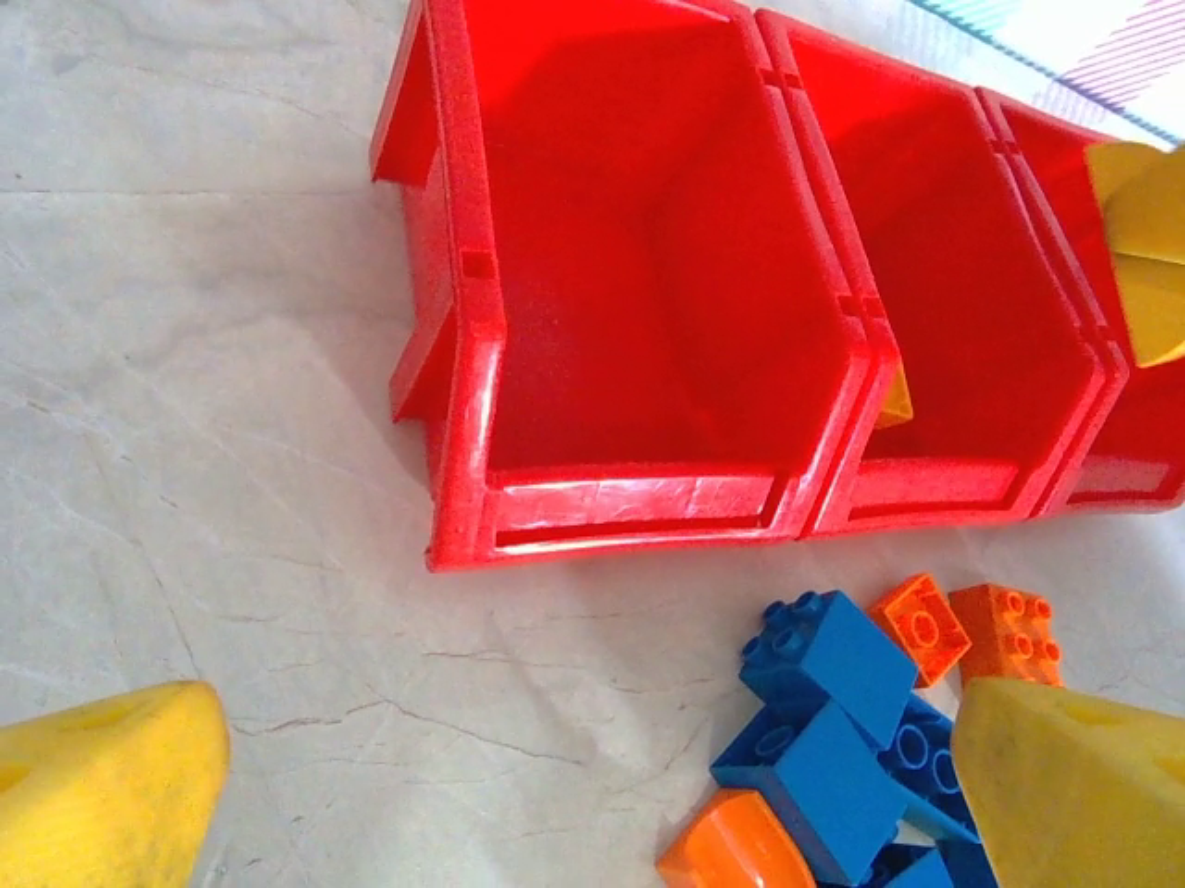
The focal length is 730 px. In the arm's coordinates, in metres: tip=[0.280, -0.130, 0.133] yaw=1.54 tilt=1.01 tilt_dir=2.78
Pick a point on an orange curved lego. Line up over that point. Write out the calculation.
Orange curved lego: at (734, 846)
Where the gripper would land: (382, 770)
Offset right in the image ≈ 0.098 m
Offset up in the image ≈ -0.019 m
Image right, in the arm's axes = (cos(yaw), sin(yaw)) = (cos(1.54), sin(1.54)) = (0.031, 1.000)
Image up, in the arm's axes = (-sin(yaw), cos(yaw)) = (-1.000, 0.031)
Move = offset right × image right + offset up × image up = 0.098 × (0.031, 1.000) + (-0.019) × (-1.000, 0.031) = (0.022, 0.097) m
Goal = tip + move = (0.280, -0.130) + (0.022, 0.097) = (0.302, -0.033) m
Length of the move = √(0.022² + 0.097²) = 0.099 m
Already lined up (within 0.02 m)? 0.099 ≥ 0.02, so no
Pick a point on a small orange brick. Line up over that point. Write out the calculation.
Small orange brick: at (915, 615)
Where the gripper would land: (382, 770)
Offset right in the image ≈ 0.185 m
Offset up in the image ≈ 0.054 m
Image right, in the arm's axes = (cos(yaw), sin(yaw)) = (cos(1.54), sin(1.54)) = (0.031, 1.000)
Image up, in the arm's axes = (-sin(yaw), cos(yaw)) = (-1.000, 0.031)
Move = offset right × image right + offset up × image up = 0.185 × (0.031, 1.000) + 0.054 × (-1.000, 0.031) = (-0.048, 0.187) m
Goal = tip + move = (0.280, -0.130) + (-0.048, 0.187) = (0.232, 0.057) m
Length of the move = √((-0.048)² + 0.187²) = 0.193 m
Already lined up (within 0.02 m)? 0.193 ≥ 0.02, so no
